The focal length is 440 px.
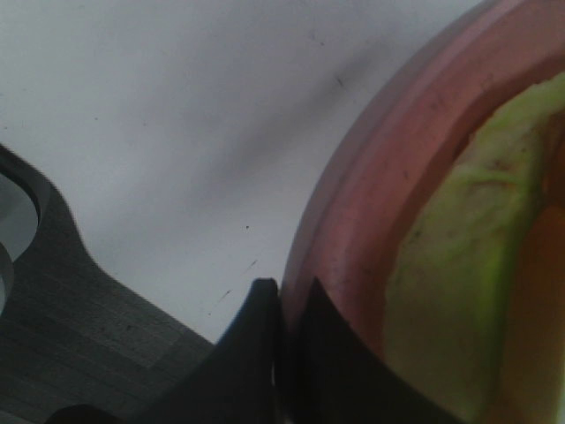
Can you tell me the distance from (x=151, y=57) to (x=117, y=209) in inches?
3.09

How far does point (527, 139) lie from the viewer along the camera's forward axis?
5.02 inches

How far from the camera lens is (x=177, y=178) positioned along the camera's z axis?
23.2 centimetres

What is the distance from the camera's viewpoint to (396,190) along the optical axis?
0.120 metres

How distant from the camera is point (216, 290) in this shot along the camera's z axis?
0.861 feet

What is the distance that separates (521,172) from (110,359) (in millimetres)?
1109

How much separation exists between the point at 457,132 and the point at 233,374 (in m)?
0.087

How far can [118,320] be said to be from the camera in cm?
101.6

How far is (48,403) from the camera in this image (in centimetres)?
104.8

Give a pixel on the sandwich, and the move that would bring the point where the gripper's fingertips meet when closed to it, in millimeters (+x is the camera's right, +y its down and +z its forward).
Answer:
(458, 265), offset (52, -10, 12)

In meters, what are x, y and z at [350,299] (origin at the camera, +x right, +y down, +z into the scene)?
(0.019, 0.029, 0.123)

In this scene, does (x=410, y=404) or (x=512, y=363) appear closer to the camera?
(x=410, y=404)

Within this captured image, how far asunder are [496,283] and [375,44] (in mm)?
156

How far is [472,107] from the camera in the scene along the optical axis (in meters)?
0.119

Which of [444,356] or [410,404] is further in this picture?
[444,356]

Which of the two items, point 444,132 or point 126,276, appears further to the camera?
point 126,276

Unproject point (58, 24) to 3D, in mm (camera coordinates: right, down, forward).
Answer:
(-96, -74, 192)

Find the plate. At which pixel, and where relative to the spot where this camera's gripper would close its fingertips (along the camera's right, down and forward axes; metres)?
[370, 203], offset (0.023, -0.029, -0.002)

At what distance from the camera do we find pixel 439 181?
12.4cm
